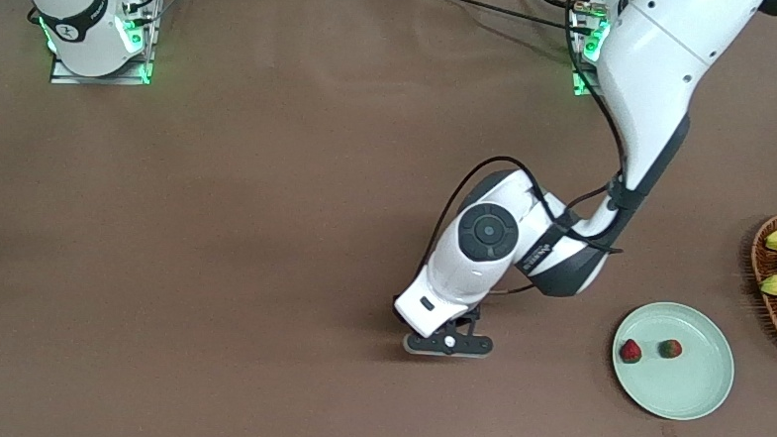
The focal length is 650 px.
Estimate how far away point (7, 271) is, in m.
1.130
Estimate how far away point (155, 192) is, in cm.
118.3
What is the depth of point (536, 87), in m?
1.247
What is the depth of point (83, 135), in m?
1.218
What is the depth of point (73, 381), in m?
1.068
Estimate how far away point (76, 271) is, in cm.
113.0
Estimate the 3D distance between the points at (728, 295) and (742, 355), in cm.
10.8
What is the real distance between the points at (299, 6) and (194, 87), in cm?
27.5
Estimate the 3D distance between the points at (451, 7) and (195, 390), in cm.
89.6
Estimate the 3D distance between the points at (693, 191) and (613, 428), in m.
0.471
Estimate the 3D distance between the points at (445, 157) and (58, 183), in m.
0.715
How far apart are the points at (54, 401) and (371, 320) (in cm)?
53.8
